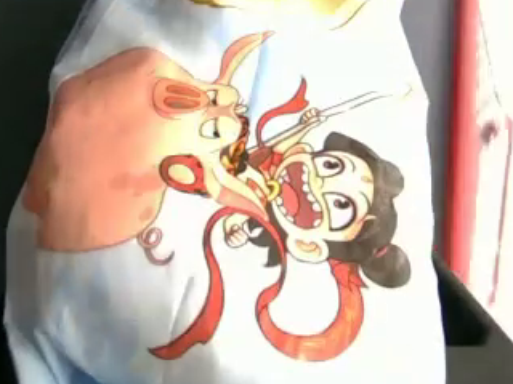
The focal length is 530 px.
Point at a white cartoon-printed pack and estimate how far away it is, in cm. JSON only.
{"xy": [222, 320], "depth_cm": 6.5}
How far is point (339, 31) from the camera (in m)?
0.089
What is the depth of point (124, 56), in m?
0.089
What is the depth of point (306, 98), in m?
0.081
